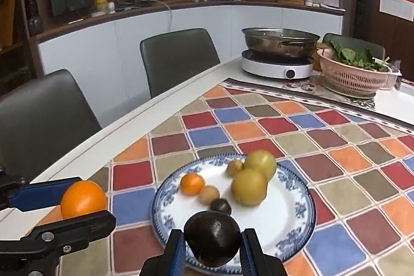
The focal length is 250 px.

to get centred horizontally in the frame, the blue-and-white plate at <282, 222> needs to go left.
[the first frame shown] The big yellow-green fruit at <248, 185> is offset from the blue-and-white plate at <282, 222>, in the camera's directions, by 4.4 centimeters left, 4.8 centimeters up and 0.6 centimeters forward.
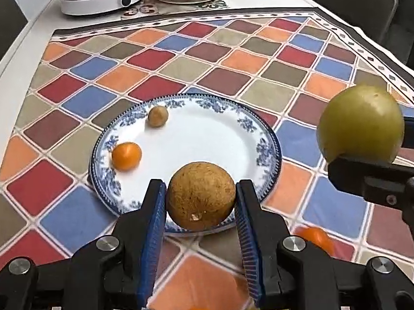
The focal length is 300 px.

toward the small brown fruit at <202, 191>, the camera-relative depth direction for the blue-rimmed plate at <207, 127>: closer
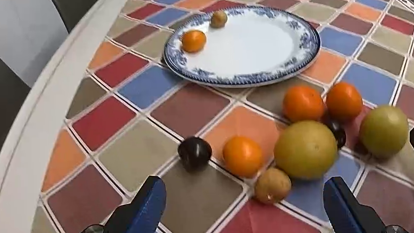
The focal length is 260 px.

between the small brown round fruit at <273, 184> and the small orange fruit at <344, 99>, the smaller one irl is the small brown round fruit.
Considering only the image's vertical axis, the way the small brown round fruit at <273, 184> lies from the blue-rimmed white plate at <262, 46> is down.
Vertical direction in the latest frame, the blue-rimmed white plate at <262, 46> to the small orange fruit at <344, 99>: down.
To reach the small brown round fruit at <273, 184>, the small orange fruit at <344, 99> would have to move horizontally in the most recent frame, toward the left.
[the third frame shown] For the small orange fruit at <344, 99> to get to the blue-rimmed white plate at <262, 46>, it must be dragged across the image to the left.
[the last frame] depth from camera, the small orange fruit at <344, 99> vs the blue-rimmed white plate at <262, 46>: closer
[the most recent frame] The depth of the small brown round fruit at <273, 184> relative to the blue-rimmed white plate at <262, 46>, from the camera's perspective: closer.
